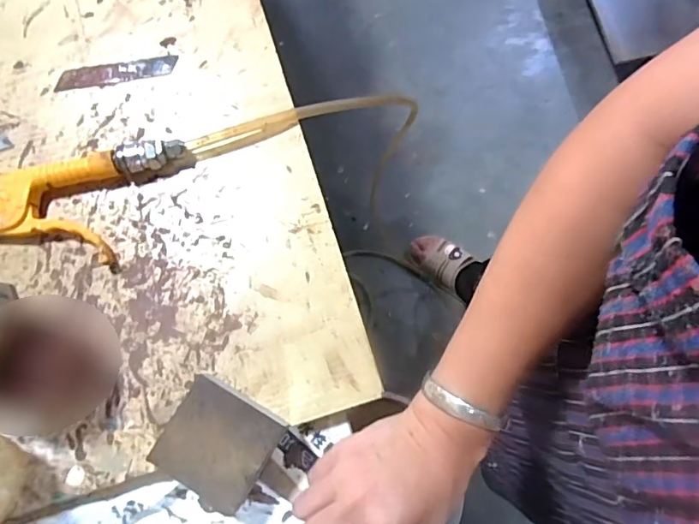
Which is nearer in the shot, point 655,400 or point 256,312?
point 655,400

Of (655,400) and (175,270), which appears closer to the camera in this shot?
(655,400)

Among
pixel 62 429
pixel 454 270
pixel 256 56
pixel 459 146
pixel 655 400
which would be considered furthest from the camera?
pixel 459 146

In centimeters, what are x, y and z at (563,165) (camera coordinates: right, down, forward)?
(11.4, -5.2, 27.2)

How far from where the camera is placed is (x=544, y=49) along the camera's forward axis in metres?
1.492

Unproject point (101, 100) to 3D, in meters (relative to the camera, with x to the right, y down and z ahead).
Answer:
(-0.206, -0.134, 0.422)

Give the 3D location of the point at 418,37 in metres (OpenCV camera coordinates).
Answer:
(0.205, -0.668, 1.511)

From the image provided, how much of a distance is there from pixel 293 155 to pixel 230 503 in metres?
0.259

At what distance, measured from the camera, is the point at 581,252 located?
273mm

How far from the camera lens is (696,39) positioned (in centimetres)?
22.8

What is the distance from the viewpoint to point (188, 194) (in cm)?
40.5

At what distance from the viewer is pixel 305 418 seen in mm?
367

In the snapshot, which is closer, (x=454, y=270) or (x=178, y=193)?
(x=178, y=193)

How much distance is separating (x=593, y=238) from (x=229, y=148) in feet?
0.928

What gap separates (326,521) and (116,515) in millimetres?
156

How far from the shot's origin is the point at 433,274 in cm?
128.7

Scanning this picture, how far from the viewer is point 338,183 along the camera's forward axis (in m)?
1.375

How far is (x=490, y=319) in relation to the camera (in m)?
0.303

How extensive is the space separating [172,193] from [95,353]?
0.133m

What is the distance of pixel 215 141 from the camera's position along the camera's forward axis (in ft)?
1.324

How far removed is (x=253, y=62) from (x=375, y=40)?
116.5 centimetres

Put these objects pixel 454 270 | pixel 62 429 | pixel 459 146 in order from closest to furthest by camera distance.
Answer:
pixel 62 429, pixel 454 270, pixel 459 146

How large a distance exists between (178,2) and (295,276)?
26.7 cm
